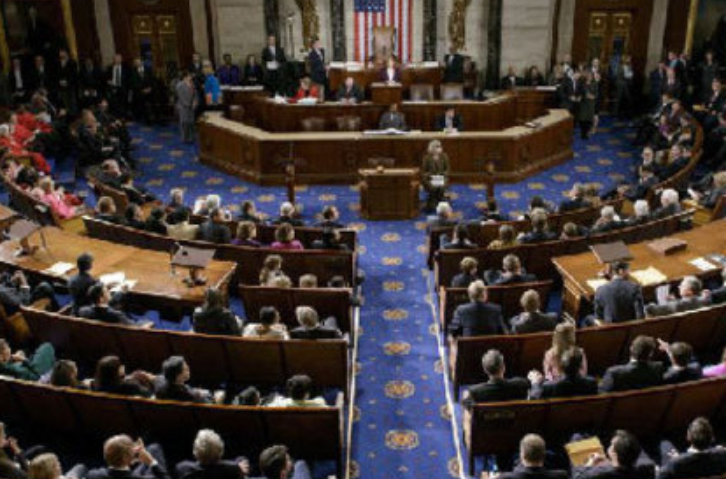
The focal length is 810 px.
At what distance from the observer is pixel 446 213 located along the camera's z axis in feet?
31.1

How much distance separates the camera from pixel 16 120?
43.8 ft

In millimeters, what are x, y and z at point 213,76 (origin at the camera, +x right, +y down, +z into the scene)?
(-2740, -2990, 14988)

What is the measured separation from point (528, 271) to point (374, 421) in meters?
2.57

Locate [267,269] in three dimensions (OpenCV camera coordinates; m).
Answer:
(-0.88, 0.28, 7.59)

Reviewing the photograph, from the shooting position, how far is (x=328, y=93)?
15.6 metres

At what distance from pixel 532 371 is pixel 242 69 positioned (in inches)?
460

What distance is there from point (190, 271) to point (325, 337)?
1912mm

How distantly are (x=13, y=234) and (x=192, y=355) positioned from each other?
9.02 ft

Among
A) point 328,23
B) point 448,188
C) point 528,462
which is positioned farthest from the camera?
point 328,23

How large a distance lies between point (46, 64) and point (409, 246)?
34.5 feet

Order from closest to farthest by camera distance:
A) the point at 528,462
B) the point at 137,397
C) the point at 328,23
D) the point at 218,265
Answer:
the point at 528,462, the point at 137,397, the point at 218,265, the point at 328,23

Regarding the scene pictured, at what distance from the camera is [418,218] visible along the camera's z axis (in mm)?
11184

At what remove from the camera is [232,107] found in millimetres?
14322

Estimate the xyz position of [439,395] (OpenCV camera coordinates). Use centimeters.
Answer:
(67, 137, 711)

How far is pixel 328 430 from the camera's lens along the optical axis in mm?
5694

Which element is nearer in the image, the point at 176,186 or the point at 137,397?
the point at 137,397

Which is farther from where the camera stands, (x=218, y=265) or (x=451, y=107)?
(x=451, y=107)

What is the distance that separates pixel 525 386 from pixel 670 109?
9.08 meters

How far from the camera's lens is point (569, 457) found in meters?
5.43

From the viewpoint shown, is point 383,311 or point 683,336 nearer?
point 683,336

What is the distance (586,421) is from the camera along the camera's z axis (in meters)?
5.64

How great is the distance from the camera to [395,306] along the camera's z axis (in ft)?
28.5
